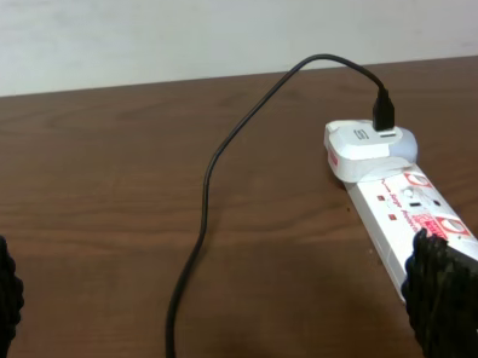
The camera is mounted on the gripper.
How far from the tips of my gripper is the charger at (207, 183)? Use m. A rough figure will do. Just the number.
0.29

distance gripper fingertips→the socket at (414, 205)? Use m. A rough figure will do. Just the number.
0.27

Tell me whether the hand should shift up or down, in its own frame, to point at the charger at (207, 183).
down

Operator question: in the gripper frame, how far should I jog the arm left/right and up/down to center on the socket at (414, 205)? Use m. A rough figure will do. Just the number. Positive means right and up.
[0.16, -0.10]

